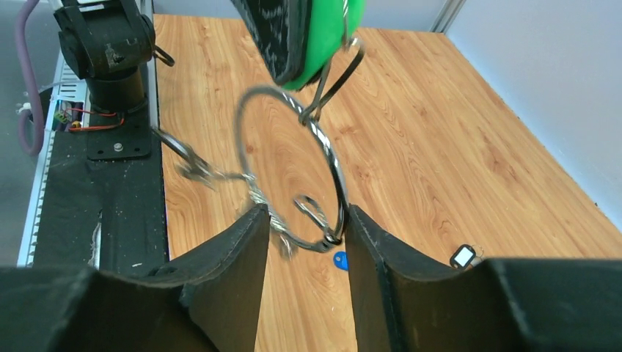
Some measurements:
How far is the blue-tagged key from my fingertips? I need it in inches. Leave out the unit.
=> 9.8
